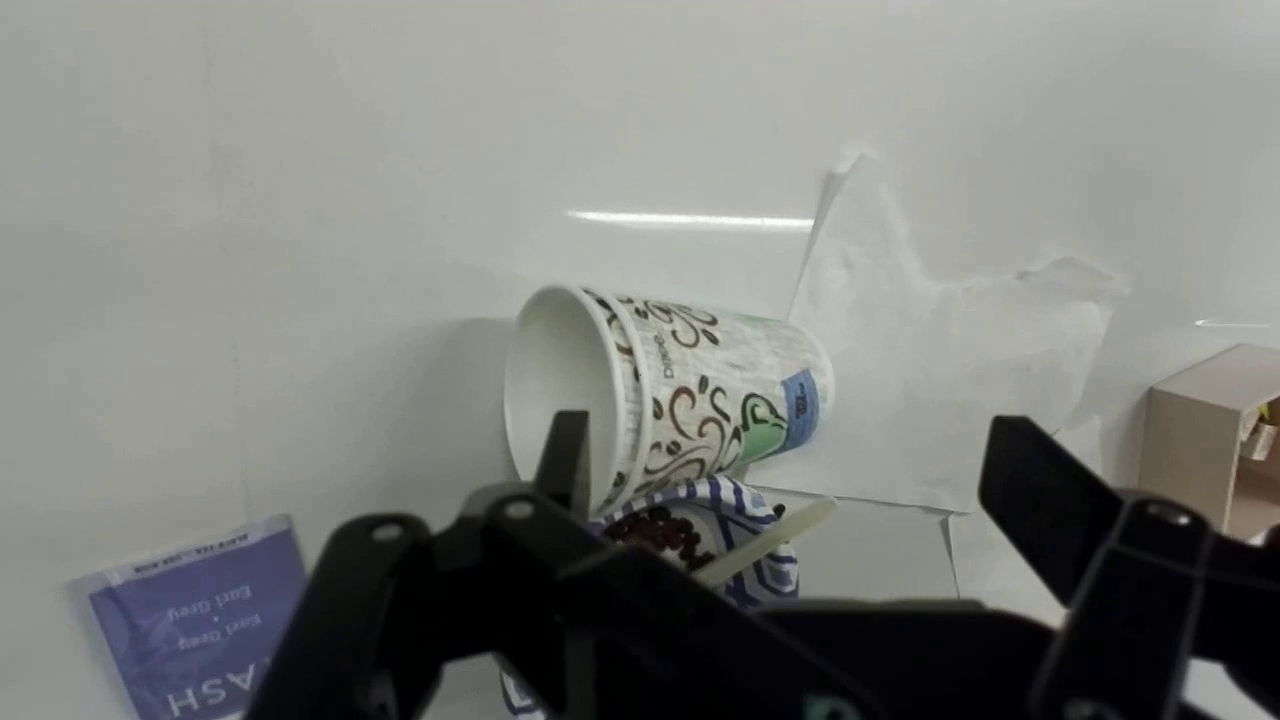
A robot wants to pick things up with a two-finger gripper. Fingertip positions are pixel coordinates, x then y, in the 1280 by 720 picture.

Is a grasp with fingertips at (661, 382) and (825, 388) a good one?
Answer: No

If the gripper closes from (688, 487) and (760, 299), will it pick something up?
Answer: Yes

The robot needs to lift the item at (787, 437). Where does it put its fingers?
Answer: [[664, 511], [709, 298]]

